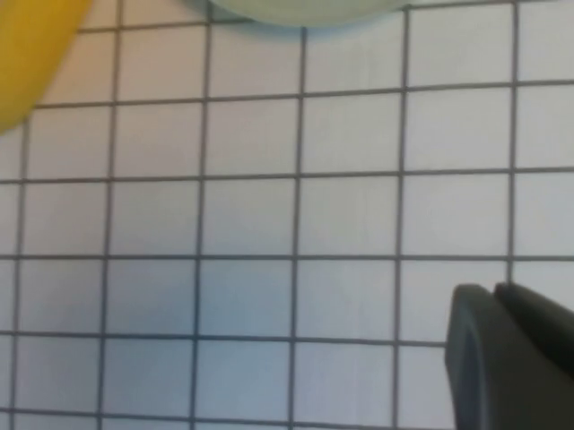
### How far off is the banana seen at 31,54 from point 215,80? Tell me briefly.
8.8 centimetres

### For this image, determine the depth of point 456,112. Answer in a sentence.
The camera is 26.0 centimetres from point 456,112.

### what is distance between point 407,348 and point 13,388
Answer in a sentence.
That's roughly 20.9 centimetres.

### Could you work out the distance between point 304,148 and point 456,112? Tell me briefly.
Roughly 7.4 centimetres in a straight line.

